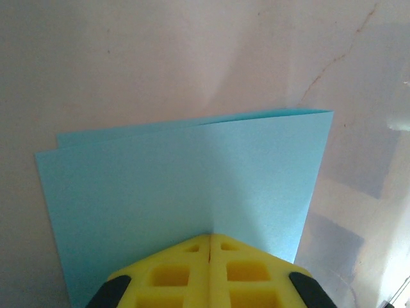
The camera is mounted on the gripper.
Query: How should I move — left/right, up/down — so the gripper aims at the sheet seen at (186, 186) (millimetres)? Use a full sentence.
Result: Lining the jaws up with the sheet seen at (186, 186) requires a translation of 7 mm to the left and 29 mm up.
